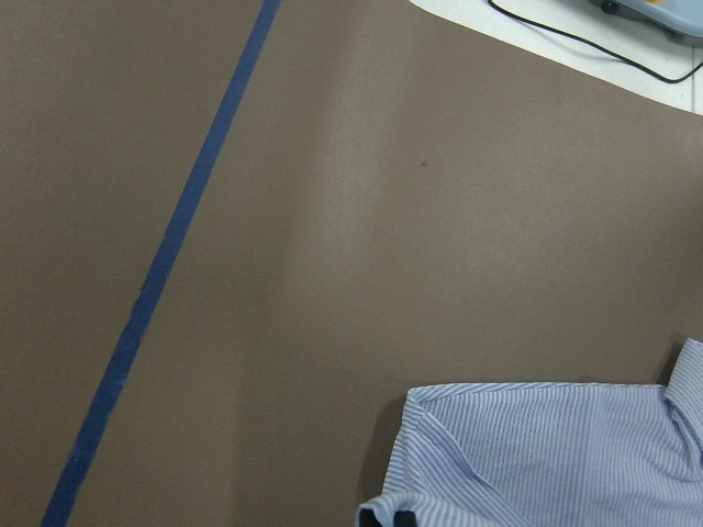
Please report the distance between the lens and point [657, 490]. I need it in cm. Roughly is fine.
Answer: Roughly 27cm from the viewpoint.
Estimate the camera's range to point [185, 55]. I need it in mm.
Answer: Close to 300mm.
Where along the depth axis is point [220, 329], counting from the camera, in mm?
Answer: 256mm from the camera.
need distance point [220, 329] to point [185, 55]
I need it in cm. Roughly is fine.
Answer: I'd say 17cm.
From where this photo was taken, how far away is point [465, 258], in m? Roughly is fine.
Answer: Estimated at 0.30m.
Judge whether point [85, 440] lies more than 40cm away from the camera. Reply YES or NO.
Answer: NO
